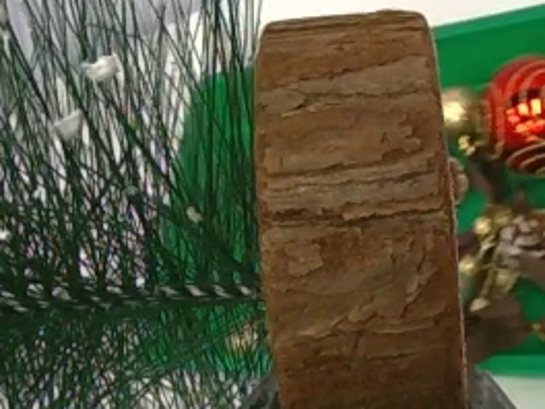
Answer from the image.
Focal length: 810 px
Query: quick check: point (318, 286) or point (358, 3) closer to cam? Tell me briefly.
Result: Point (318, 286) is closer to the camera.
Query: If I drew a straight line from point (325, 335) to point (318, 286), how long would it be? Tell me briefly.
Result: My estimate is 0.7 centimetres.
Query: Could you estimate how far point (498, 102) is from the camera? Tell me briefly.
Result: It's about 50.2 centimetres away.
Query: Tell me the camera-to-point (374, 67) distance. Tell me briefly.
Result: I'd say 11.5 centimetres.
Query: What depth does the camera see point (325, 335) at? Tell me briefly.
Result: Its depth is about 11.0 centimetres.
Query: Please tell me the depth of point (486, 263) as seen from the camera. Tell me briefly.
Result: Estimated at 50.9 centimetres.
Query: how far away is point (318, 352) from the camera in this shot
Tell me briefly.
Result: It's roughly 11.1 centimetres from the lens.
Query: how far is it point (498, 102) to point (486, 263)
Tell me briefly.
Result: That's roughly 10.3 centimetres.
